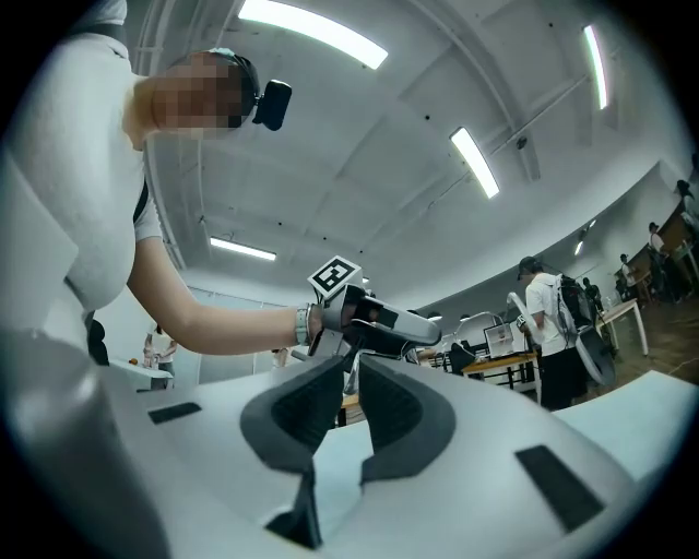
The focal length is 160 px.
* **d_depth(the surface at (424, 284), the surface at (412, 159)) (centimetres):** 157
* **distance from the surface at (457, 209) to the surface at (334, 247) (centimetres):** 288
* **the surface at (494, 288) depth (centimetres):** 400
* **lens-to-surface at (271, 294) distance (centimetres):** 411
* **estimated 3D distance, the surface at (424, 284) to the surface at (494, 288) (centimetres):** 253
